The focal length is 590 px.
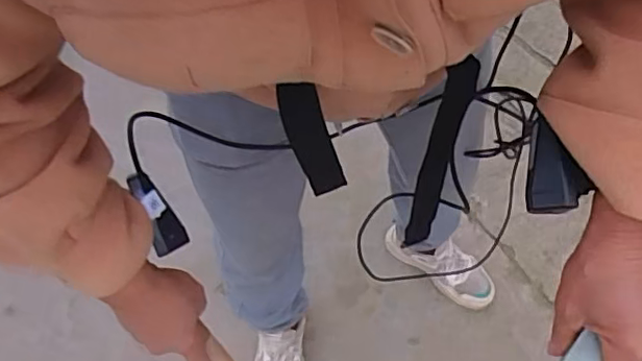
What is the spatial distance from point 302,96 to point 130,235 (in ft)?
0.538

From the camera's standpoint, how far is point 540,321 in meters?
1.172

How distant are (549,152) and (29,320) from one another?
1132mm

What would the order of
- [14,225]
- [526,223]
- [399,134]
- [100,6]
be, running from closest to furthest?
[100,6], [14,225], [399,134], [526,223]

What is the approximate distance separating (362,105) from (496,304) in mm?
839

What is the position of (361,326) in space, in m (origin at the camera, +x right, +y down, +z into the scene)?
(0.081, 0.293, 1.196)

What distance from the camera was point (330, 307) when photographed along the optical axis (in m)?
1.223

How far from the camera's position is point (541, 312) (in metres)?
1.187

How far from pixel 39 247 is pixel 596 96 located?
14.52 inches

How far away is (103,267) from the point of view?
42.8 cm

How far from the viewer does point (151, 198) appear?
47.3 centimetres

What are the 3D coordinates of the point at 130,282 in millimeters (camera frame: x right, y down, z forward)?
(-148, 79, 460)

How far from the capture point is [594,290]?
0.396 metres

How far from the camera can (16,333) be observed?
1.183 meters

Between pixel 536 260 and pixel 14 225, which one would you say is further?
pixel 536 260

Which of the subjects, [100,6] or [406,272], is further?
[406,272]

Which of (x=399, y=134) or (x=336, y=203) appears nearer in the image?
(x=399, y=134)

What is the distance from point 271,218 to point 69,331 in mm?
658

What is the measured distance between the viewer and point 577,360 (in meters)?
0.406

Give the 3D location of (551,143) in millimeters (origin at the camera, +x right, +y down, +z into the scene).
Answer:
(159, -25, 407)

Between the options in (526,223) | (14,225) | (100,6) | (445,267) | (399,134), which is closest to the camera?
(100,6)

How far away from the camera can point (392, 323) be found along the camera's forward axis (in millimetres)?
1197

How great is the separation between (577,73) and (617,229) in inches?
4.18
